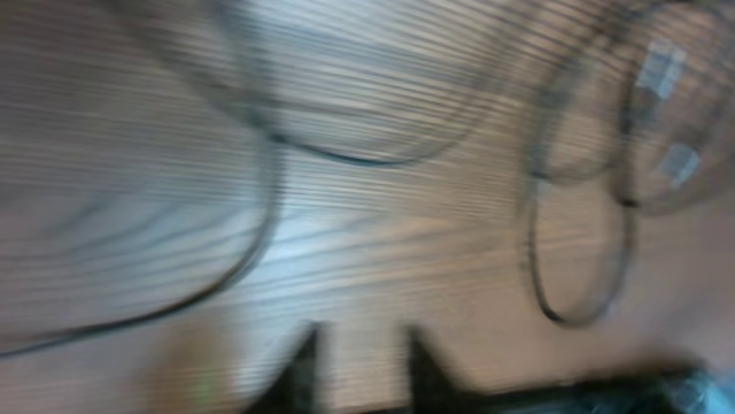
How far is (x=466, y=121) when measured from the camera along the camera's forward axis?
20.8cm

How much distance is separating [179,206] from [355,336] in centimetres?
15.5

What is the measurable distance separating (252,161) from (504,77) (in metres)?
0.140

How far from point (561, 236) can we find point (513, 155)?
0.098m

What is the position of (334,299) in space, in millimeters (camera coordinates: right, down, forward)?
(-22, 61, 247)

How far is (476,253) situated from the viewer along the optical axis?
267 mm

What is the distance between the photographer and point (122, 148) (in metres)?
0.162

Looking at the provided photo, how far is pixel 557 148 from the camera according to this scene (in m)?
0.239

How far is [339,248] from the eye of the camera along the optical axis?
22.7 centimetres

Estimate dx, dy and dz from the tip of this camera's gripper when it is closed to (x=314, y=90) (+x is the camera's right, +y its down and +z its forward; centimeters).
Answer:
(-2.4, -8.8, 7.8)

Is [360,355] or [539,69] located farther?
[360,355]

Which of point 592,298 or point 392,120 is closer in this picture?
point 392,120

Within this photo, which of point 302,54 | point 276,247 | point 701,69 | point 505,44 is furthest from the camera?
point 701,69

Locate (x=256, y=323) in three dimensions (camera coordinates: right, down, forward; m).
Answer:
(-0.072, 0.074, 0.238)

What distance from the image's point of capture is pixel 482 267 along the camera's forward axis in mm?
277

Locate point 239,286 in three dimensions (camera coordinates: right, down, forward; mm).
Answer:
(-76, 46, 219)

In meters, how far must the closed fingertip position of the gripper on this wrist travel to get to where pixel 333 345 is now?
0.189

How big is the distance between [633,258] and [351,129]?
0.993 feet

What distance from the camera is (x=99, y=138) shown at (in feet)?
0.514

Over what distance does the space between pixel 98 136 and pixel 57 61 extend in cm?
3.0

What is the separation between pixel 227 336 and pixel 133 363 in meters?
0.056

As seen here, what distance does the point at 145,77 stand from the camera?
151 millimetres

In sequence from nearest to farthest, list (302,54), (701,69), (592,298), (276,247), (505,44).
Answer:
(302,54), (505,44), (276,247), (701,69), (592,298)

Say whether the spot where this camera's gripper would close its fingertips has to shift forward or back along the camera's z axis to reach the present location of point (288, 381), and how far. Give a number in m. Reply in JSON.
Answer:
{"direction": "back", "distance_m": 0.032}

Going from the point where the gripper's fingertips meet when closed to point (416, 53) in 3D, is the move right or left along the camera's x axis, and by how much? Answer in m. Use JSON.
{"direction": "right", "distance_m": 0.024}

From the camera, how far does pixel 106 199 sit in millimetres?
170

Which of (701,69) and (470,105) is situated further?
(701,69)
